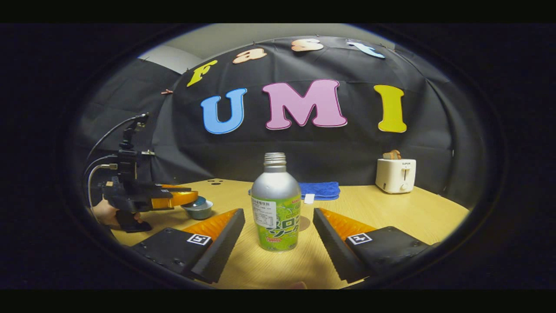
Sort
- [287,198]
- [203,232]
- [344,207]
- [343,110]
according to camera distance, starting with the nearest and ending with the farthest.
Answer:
[203,232] → [287,198] → [344,207] → [343,110]

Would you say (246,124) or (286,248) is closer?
(286,248)

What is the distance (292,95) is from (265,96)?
132 millimetres

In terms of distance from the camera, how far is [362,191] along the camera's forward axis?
0.48 m

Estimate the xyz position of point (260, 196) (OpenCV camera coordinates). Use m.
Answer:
(-0.024, 0.056, 0.179)

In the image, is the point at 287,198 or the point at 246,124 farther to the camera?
the point at 246,124

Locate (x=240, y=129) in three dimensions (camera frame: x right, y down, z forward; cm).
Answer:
(-19.3, -17.6, 66.9)

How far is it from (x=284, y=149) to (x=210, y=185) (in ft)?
1.43

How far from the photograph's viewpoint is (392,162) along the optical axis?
1.310 ft

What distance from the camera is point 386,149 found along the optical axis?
513 mm

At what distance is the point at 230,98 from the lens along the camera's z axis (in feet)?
2.13

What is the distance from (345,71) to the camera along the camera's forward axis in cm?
48.6

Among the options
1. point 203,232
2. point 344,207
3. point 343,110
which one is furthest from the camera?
point 343,110

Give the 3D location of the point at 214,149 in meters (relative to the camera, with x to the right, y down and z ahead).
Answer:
(-0.365, -0.069, 0.728)

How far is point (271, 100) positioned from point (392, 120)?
594 mm

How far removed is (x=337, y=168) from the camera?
0.59m

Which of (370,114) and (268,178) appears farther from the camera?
(370,114)

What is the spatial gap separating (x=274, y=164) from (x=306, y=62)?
0.67 metres

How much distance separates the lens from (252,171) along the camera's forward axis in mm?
701

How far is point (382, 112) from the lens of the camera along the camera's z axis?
1.577ft

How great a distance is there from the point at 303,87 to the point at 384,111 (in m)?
0.41

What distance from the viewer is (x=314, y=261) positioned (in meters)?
0.16

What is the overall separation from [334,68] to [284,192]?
0.69 m
